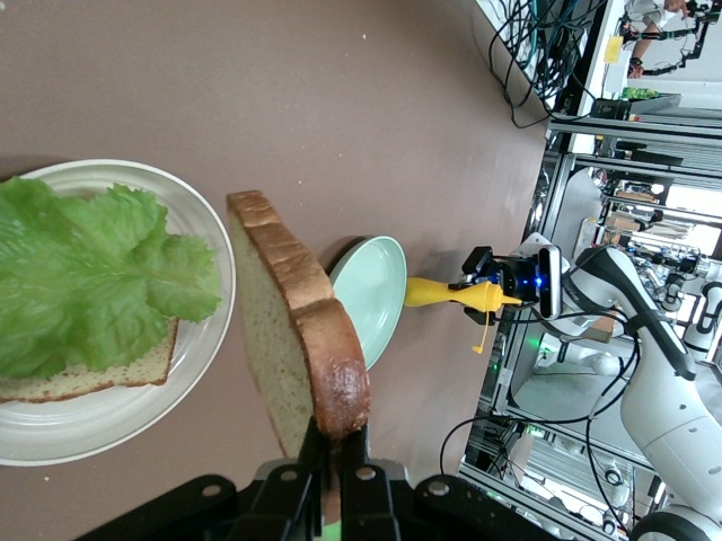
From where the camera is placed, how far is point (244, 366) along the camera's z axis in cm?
44.3

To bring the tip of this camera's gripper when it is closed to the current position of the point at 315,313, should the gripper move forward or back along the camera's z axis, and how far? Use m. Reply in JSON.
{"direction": "back", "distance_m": 0.031}

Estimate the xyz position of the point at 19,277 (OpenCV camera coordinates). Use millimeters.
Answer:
(-181, 1, 227)

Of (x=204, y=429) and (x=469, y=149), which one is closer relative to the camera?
(x=204, y=429)

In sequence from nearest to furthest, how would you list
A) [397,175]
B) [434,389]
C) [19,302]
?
1. [19,302]
2. [397,175]
3. [434,389]

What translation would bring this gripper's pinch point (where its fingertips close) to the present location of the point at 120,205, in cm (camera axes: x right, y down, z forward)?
(-13.0, -10.2, 8.4)

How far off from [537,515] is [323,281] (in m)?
1.745

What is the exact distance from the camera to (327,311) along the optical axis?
13.5cm

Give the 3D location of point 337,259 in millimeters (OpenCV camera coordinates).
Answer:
(-33, -19, 539)

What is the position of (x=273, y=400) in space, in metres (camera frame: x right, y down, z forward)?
(-0.038, 0.053, 0.183)

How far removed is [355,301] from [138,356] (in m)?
0.344

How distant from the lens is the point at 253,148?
1.245ft

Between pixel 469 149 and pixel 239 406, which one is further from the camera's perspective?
pixel 469 149

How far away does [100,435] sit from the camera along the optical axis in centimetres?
30.7

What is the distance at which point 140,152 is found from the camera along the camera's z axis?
298mm

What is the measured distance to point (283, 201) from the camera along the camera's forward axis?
42.9 centimetres

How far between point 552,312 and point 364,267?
0.297 meters

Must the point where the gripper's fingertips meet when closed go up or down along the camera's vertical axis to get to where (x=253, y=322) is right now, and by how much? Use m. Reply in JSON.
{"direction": "up", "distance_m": 0.042}

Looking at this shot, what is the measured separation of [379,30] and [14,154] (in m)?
0.384

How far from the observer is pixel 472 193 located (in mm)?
888

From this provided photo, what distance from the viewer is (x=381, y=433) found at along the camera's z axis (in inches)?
32.21

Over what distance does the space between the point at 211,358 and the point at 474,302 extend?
40.5cm

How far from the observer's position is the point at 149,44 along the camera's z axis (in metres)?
0.283

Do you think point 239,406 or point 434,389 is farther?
point 434,389

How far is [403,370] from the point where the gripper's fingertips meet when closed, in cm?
68.0

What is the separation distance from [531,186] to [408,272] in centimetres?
79.9

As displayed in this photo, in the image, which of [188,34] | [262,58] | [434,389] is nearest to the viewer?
[188,34]
